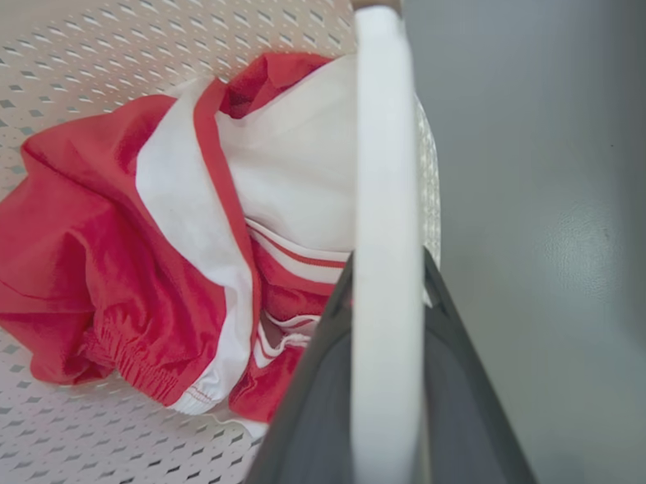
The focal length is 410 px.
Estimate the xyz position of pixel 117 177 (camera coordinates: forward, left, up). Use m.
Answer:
(0.194, 0.094, 0.030)

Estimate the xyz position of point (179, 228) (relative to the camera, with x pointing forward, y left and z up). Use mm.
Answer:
(188, 63, 6)

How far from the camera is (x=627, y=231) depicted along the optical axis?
0.573 ft

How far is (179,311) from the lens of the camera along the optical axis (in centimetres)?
21.0

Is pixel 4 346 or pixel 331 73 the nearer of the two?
pixel 331 73

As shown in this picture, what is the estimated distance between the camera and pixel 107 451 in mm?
211

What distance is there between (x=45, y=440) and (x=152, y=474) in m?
0.062

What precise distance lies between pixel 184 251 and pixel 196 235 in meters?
0.011

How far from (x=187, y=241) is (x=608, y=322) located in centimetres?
20.6

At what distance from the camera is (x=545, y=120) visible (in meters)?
0.183

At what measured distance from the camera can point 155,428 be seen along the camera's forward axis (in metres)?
0.227

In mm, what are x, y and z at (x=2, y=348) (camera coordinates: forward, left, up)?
(246, 181, -60)

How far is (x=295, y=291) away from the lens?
7.73 inches

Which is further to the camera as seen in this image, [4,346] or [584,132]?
[4,346]

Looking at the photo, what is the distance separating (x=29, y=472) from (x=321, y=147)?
0.646ft

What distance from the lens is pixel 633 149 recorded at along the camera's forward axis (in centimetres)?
17.1

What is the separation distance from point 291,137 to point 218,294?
3.29 inches

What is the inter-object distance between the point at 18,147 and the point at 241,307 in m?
0.161

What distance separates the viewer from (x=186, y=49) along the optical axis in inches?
7.47

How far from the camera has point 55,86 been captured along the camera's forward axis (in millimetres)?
221

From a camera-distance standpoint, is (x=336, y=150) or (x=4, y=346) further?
(x=4, y=346)
